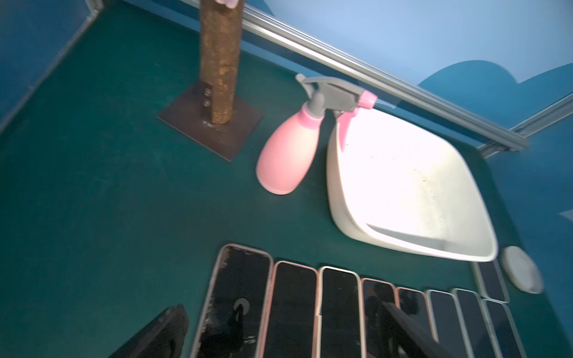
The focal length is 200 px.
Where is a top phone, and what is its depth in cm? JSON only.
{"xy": [289, 334], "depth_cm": 26.6}
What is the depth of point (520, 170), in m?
0.608
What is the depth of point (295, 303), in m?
0.283
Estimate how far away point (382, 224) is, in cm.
39.9
